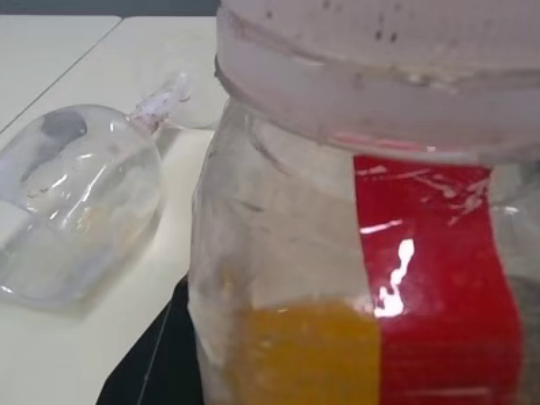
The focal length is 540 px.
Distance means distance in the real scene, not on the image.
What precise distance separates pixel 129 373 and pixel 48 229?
19.9 cm

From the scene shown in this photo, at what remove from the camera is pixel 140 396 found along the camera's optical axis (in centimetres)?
6.3

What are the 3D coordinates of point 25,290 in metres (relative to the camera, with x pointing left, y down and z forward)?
(0.109, 0.040, 0.245)

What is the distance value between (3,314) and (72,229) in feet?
0.159

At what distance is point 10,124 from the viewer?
0.399 m

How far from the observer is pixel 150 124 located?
297 mm

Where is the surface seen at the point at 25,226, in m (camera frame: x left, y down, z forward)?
(0.108, 0.011, 0.244)

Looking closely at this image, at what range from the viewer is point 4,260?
24.4 cm

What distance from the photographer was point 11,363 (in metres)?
0.223

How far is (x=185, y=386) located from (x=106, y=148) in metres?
0.209

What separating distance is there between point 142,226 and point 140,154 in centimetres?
3.8

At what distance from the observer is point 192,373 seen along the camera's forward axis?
0.065 metres

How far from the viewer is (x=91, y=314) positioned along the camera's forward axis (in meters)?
0.243

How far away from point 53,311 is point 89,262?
2.8 centimetres

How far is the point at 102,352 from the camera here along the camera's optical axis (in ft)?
0.741

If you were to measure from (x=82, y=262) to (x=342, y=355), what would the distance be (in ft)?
0.720

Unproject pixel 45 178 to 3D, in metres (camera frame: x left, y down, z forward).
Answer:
(0.099, -0.010, 0.244)

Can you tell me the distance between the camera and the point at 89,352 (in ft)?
0.740
